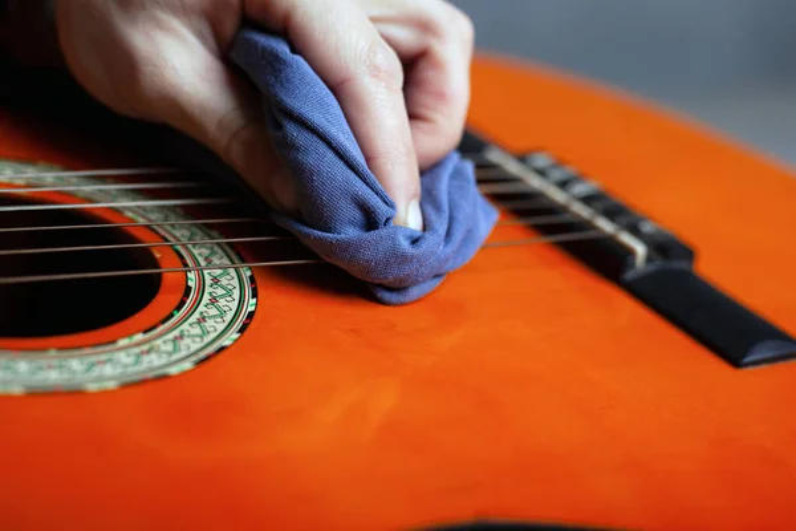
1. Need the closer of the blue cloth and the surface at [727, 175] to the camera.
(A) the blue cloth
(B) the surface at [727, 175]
A
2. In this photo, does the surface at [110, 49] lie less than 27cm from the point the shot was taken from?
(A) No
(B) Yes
A
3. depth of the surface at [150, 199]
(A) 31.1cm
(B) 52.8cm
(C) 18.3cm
B
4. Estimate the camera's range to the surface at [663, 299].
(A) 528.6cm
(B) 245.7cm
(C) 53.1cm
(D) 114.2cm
C
